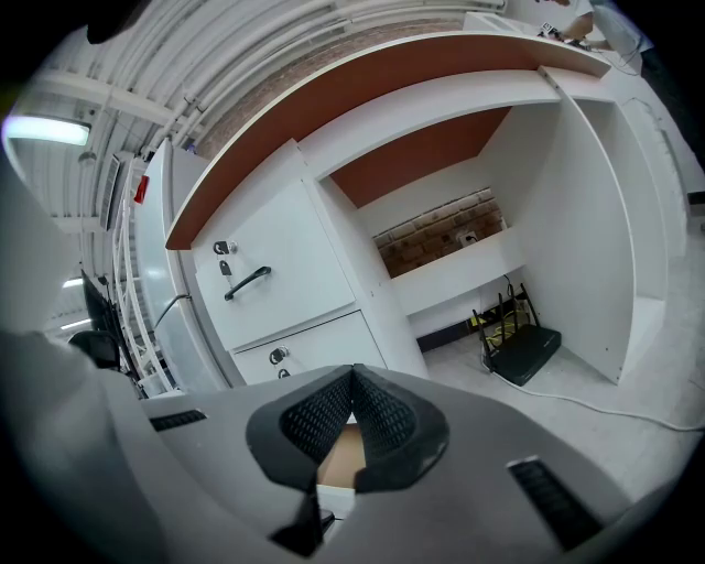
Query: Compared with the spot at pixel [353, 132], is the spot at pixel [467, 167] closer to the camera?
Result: no
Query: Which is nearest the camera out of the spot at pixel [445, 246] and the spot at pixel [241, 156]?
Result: That's the spot at pixel [241, 156].
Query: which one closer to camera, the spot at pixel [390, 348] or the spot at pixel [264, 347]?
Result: Pretty sure it's the spot at pixel [390, 348].
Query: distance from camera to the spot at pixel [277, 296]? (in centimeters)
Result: Estimated at 22.0cm.
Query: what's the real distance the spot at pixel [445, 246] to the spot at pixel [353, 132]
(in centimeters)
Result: My estimate is 72.5cm.
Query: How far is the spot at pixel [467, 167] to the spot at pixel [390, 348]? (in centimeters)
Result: It comes to 68.7cm.
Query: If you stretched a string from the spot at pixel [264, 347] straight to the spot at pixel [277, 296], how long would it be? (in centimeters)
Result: Around 11.0cm.
